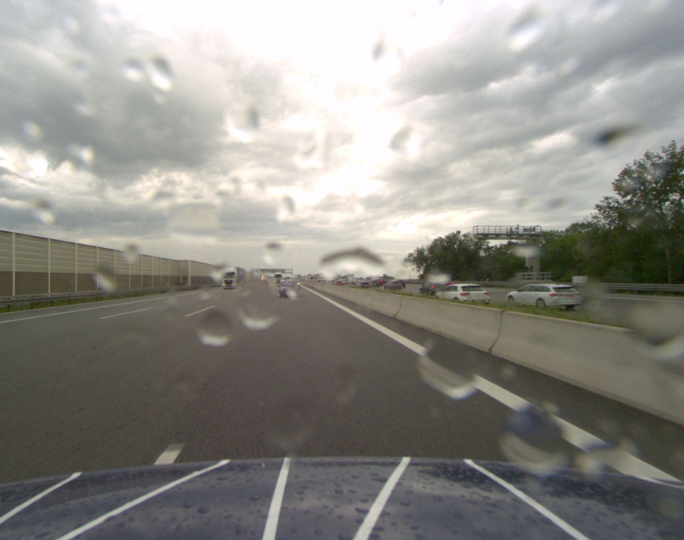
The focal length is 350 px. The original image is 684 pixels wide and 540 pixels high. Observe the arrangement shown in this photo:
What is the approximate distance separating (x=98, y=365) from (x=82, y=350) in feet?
6.84

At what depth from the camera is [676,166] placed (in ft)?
176

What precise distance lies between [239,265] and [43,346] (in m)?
57.5

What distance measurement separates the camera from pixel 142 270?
4677cm

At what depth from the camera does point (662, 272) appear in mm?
58885

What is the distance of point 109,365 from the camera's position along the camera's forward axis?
6354 mm

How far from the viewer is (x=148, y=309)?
19075 mm

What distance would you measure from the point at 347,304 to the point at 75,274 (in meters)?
28.7

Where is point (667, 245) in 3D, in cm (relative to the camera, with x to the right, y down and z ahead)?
(4459, -316, 5761)

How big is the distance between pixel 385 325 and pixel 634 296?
26.7 m

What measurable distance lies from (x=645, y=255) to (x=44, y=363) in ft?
241

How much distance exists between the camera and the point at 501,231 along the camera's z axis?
49.0 meters

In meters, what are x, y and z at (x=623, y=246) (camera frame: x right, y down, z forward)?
(38.95, -3.09, 57.29)

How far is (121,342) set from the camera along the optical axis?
8.77 meters

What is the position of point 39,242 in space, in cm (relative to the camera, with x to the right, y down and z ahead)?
(-2587, -236, 2619)

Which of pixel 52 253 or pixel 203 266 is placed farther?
pixel 203 266

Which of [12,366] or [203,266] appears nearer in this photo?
[12,366]

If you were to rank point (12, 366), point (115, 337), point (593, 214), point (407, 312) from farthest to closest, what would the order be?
point (593, 214), point (407, 312), point (115, 337), point (12, 366)

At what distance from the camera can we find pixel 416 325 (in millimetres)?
10878

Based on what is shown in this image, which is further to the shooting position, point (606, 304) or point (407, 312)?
point (606, 304)

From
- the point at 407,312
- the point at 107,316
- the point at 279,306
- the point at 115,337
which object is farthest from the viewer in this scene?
the point at 279,306

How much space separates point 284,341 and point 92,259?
3605cm

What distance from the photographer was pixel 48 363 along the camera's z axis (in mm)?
6437
